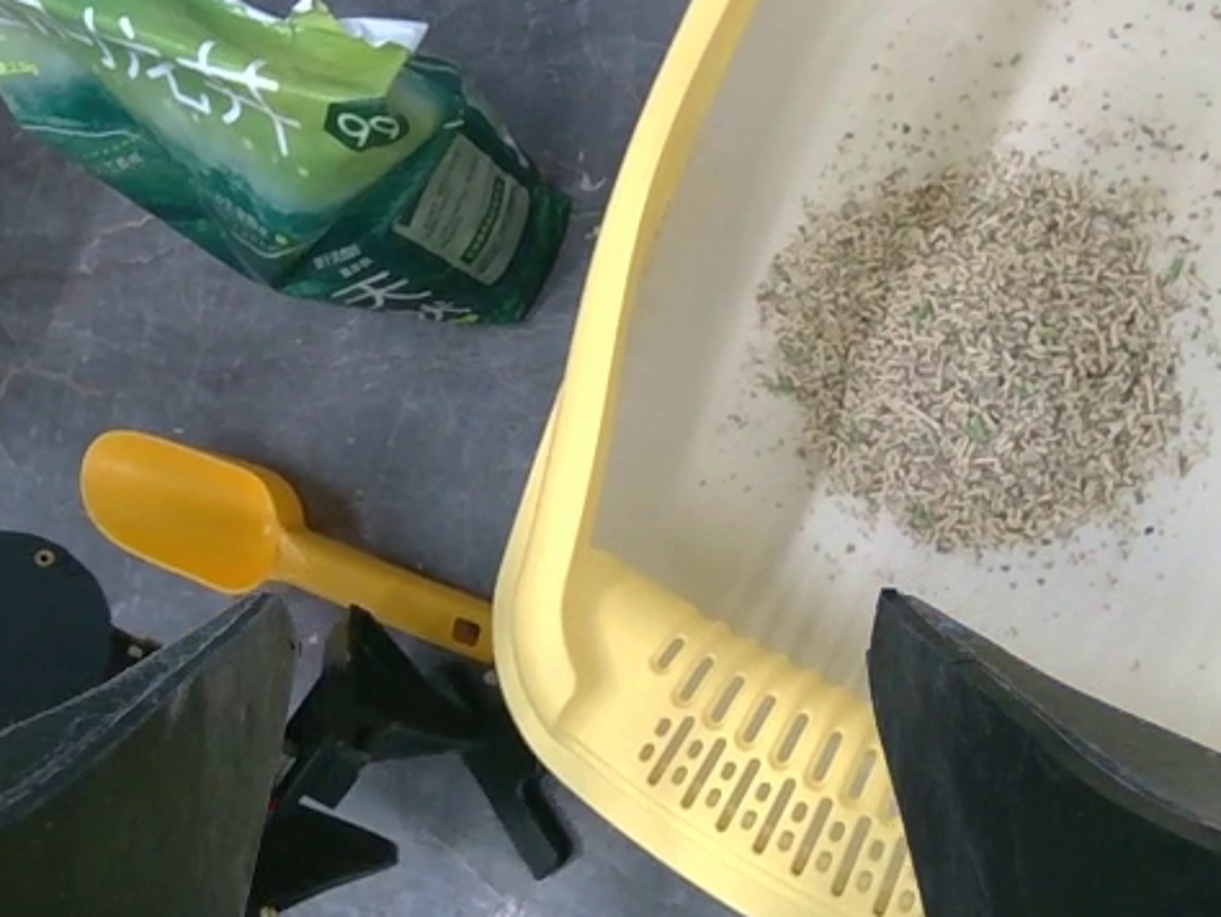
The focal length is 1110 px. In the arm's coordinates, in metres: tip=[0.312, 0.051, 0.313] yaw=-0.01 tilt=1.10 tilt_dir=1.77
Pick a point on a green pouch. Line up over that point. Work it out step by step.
Green pouch: at (289, 137)
Going straight down, the gripper lands at: (893, 658)
Gap right in the image ≈ -0.156 m
Gap up in the image ≈ 0.166 m
Image right, in the arm's axes = (cos(yaw), sin(yaw)) = (cos(-0.01), sin(-0.01)) = (1.000, -0.010)
Image up, in the arm's axes = (-sin(yaw), cos(yaw)) = (0.010, 1.000)
Move = gap right · image right + gap up · image up = -0.156 · (1.000, -0.010) + 0.166 · (0.010, 1.000) = (-0.154, 0.168) m
New position = tip + move = (0.312, 0.051) + (-0.154, 0.168) = (0.158, 0.219) m
Length of the move = √((-0.154)² + 0.168²) = 0.228 m
Lined up already (within 0.02 m)? 0.228 ≥ 0.02, so no
